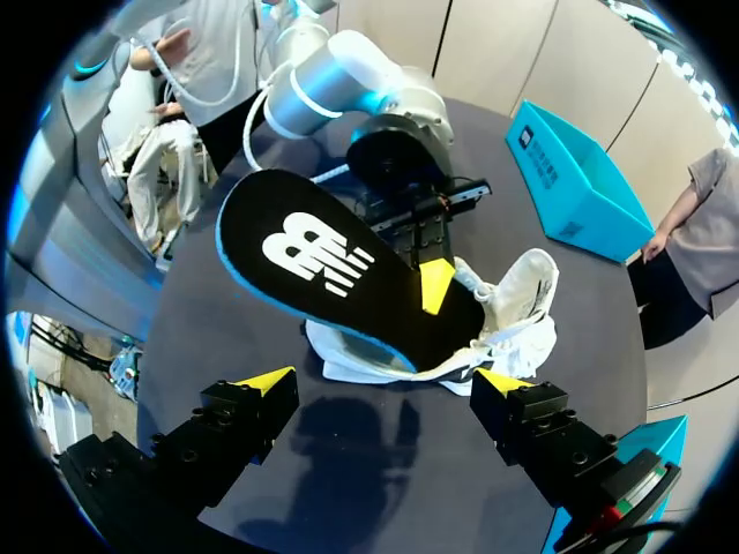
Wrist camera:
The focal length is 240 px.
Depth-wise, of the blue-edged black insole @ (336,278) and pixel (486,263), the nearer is the blue-edged black insole @ (336,278).
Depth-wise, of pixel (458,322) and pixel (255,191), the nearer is pixel (255,191).
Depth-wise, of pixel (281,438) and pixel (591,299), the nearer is pixel (281,438).
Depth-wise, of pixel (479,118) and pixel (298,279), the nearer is pixel (298,279).
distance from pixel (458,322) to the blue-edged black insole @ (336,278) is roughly 13.4 cm
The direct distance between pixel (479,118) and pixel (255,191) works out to 75.9 cm.
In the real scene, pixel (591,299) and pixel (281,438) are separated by 53.9 cm, point to point.
